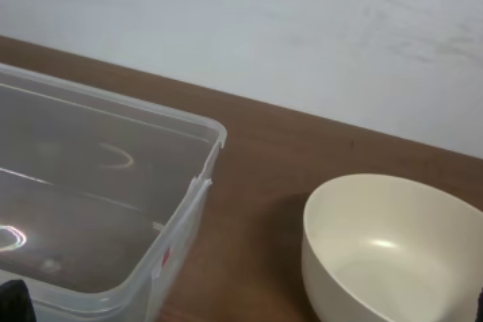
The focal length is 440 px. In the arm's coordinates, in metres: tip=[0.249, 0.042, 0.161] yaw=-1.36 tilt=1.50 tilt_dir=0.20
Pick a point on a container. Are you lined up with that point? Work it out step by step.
Container: pixel (3, 173)
Where the gripper would land if lowered vertically: below the picture
Error right in the picture ~ -0.193 m
Error up in the picture ~ 0.263 m
Picture right, in the arm's axes = (cos(yaw), sin(yaw)) = (cos(-1.36), sin(-1.36)) = (0.209, -0.978)
Picture up, in the arm's axes = (-sin(yaw), cos(yaw)) = (0.978, 0.209)
Move = error right * picture right + error up * picture up = -0.193 * (0.209, -0.978) + 0.263 * (0.978, 0.209) = (0.217, 0.244) m
Target = tip + move = (0.249, 0.042) + (0.217, 0.244) = (0.466, 0.286) m
Length of the move = sqrt(0.217**2 + 0.244**2) = 0.327 m
Lined up (within 0.02 m)? 0.327 >= 0.02, so no
